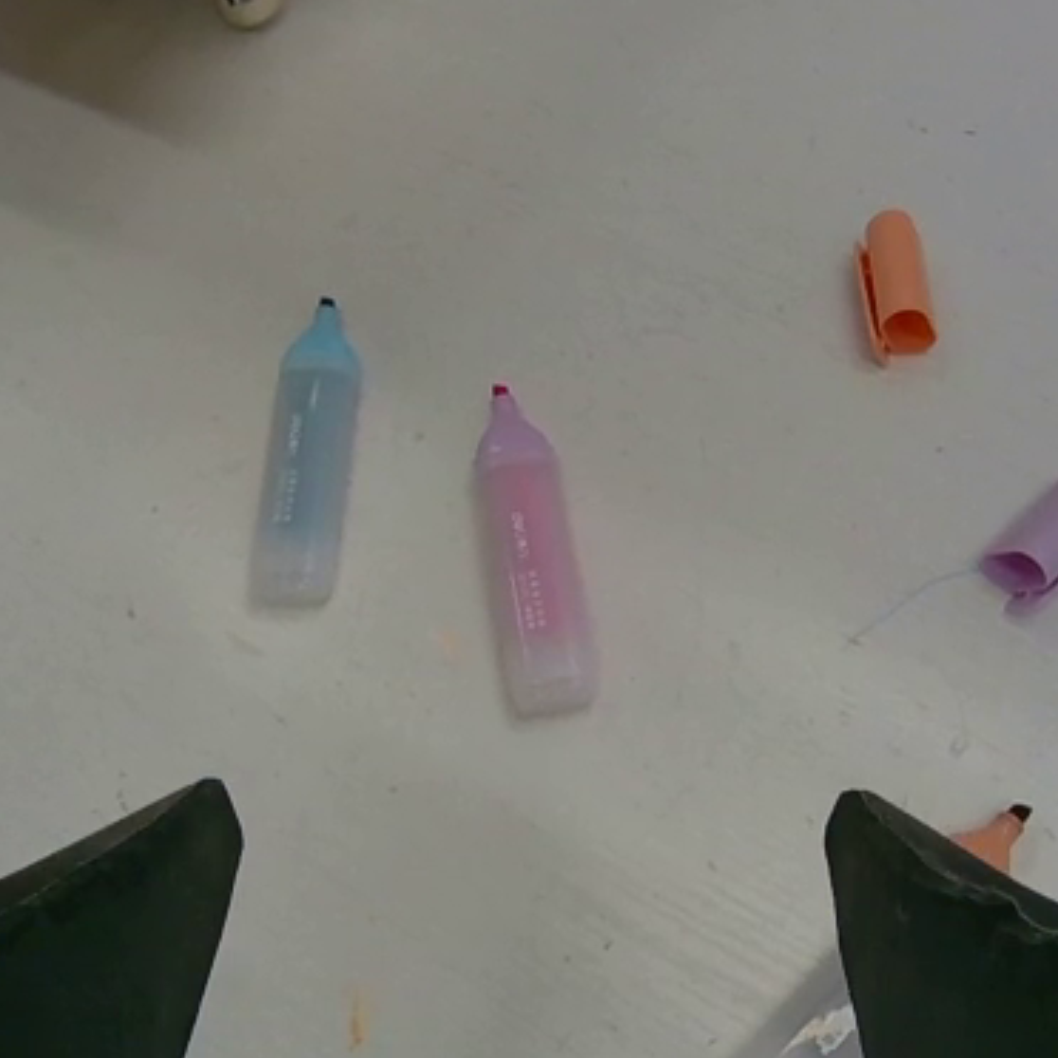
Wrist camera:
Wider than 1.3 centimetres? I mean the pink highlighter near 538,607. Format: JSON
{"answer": true}
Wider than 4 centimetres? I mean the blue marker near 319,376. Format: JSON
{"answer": false}
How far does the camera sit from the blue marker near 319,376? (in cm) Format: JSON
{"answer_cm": 33.5}
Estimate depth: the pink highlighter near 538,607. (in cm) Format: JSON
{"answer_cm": 30.6}
